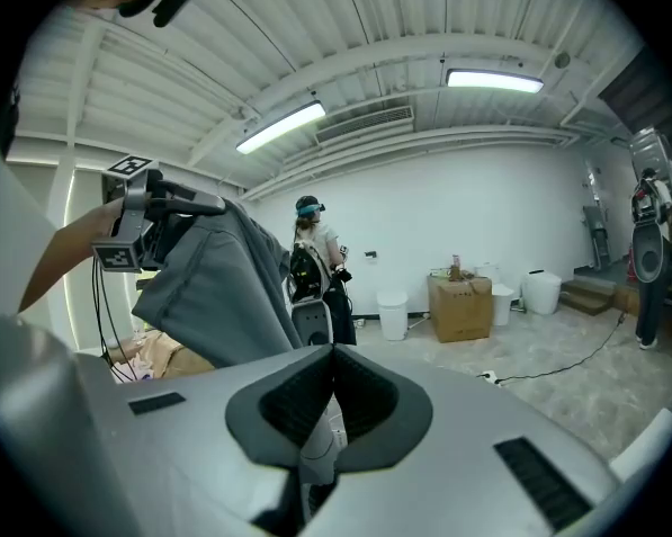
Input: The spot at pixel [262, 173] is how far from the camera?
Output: 2.78 m
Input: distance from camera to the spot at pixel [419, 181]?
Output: 2.18 m
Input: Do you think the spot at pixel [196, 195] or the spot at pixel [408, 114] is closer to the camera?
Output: the spot at pixel [196, 195]
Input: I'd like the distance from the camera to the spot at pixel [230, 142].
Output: 1.77 m
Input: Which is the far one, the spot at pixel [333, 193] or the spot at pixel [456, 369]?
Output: the spot at pixel [333, 193]
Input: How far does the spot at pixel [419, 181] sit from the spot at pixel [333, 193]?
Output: 1.35 m
